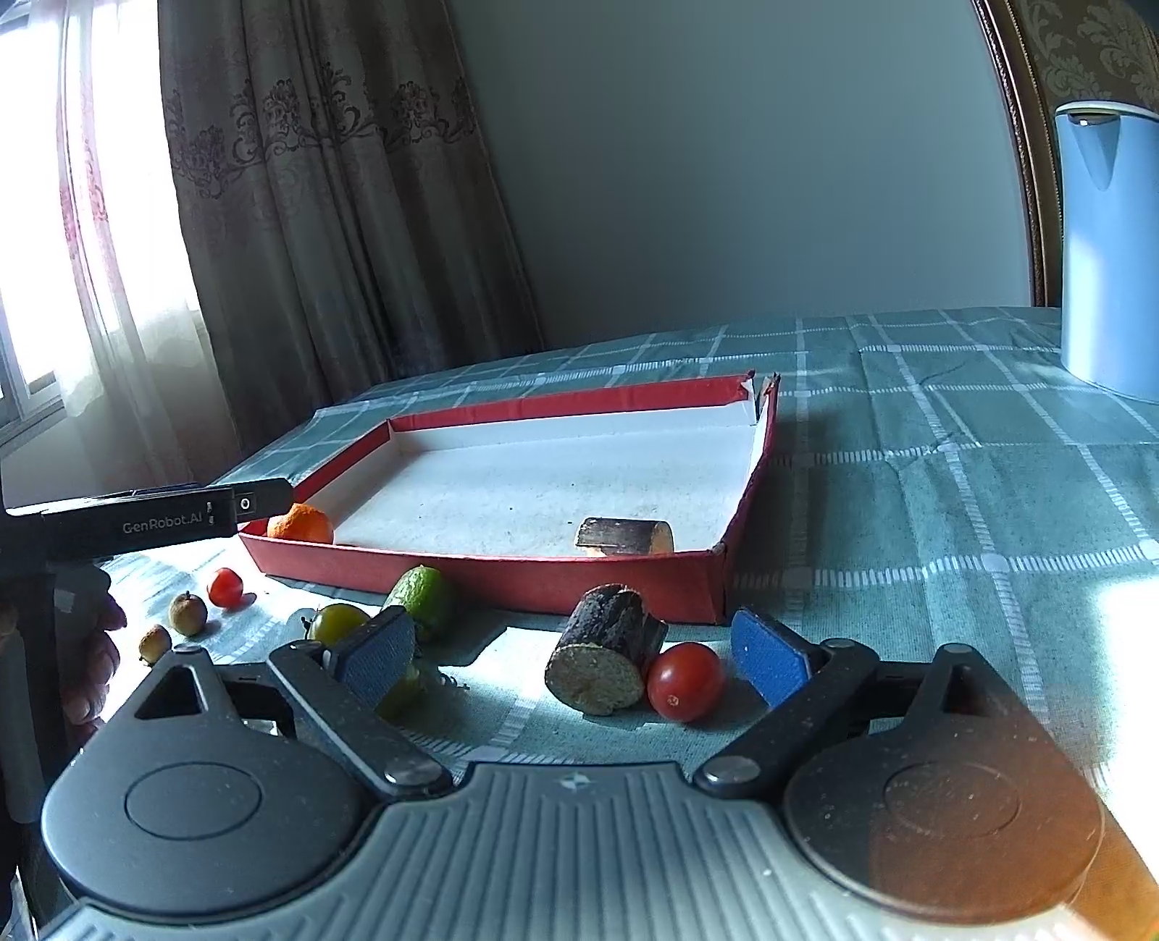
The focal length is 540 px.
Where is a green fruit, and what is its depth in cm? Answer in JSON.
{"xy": [424, 593], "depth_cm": 22.3}
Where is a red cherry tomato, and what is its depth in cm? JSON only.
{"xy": [227, 589], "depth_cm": 29.5}
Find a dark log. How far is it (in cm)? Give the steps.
Location: (605, 651)
Endpoints: (564, 630), (647, 671)
Span in pixels = √((647 - 564)² + (671 - 630)²) = 93 px
Real span ≈ 3.0 cm
Distance from the camera = focal length · real span / span in pixels = 540 · 3.0 / 93 = 17.4 cm
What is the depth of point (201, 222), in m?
0.77
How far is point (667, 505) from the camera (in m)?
0.28
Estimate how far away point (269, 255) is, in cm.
87.9
